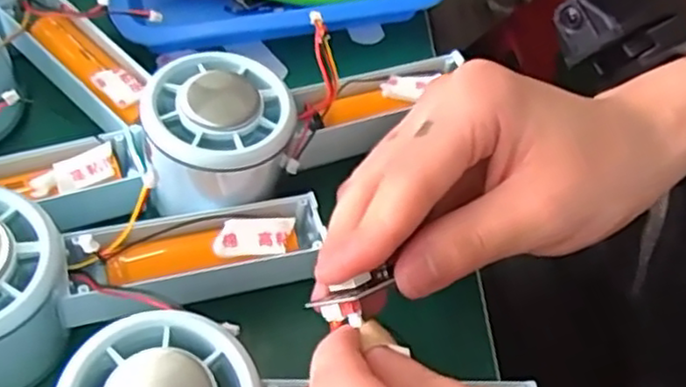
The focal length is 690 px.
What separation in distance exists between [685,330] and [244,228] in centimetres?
23.6

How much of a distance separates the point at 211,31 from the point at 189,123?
0.309 feet

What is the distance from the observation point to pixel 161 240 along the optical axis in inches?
10.28

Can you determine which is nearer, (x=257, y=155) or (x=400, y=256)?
(x=400, y=256)

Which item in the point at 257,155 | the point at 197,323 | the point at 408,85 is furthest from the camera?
the point at 408,85

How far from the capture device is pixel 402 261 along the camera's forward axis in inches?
8.89

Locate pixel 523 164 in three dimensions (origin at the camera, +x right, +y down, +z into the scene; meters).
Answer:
(0.060, -0.010, 0.233)

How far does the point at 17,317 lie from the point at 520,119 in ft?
0.559

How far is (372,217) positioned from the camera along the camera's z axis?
22.5cm

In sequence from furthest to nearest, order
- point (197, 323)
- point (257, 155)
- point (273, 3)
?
point (273, 3)
point (257, 155)
point (197, 323)

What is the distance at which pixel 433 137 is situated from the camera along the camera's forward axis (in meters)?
0.227

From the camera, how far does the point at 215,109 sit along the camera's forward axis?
25.3 cm

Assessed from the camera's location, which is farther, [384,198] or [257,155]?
[257,155]

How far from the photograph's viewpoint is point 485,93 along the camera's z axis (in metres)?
0.228

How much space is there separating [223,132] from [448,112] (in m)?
0.082

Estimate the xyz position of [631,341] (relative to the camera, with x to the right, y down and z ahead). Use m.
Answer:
(0.149, 0.076, 0.366)

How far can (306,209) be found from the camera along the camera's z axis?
0.279 meters

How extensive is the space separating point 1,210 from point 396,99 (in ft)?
0.542

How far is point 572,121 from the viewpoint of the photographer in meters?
0.239

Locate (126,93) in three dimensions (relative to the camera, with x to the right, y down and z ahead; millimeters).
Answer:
(-93, -43, 295)

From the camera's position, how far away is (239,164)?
0.816ft

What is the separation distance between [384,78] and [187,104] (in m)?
0.099
